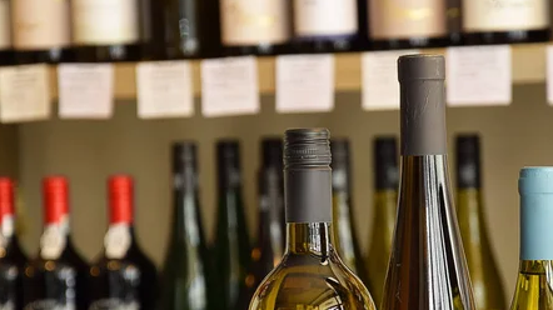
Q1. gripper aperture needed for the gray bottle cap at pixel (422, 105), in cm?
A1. Approximately 3.2 centimeters.

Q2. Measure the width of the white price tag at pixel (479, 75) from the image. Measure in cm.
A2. That'd be about 6.6 centimeters.

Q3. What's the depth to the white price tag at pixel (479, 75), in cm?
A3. Estimated at 168.4 centimeters.

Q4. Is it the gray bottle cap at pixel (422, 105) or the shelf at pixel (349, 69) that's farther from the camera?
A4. The shelf sits farther back.

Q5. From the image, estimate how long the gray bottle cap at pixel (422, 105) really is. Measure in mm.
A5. I'd guess 73 millimeters.

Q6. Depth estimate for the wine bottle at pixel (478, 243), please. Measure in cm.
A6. Approximately 196.7 centimeters.

